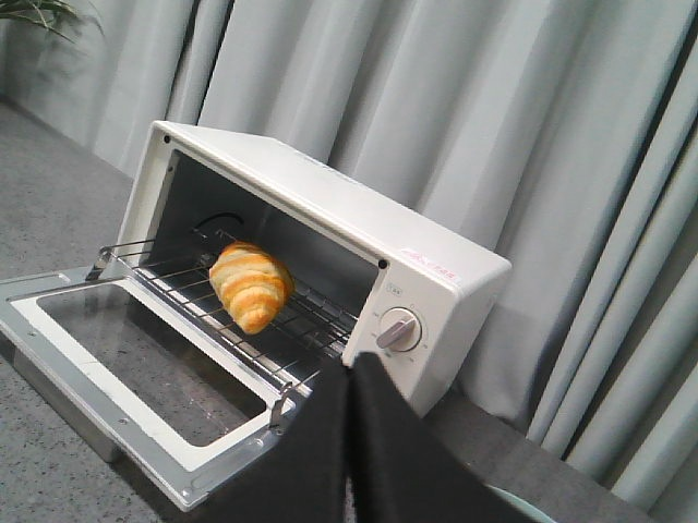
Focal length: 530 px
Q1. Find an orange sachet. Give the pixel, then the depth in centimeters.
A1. I can't spot any orange sachet.

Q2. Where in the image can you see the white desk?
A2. This photo doesn't show any white desk.

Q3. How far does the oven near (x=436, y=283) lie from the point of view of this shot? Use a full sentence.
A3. The estimated depth of the oven near (x=436, y=283) from the camera is 43.0 centimeters.

